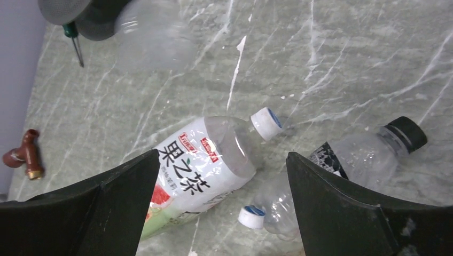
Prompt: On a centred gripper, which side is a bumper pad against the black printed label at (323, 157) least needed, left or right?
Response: left

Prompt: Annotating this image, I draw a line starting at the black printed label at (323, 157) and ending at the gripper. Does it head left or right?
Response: left

